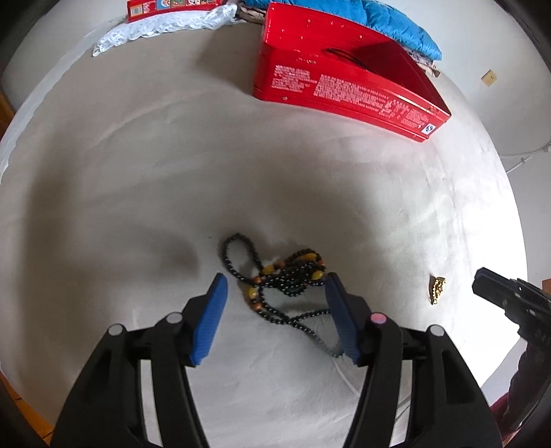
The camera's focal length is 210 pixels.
farther from viewpoint pixel column 394, row 168 vs pixel column 416, row 285 = Pixel column 394, row 168.
depth reading for pixel column 398, row 277 = 6.5 inches.
pixel column 279, row 53 observed depth = 5.5 inches.
straight-line distance pixel column 416, row 285 to pixel column 241, row 372 = 6.8 inches.
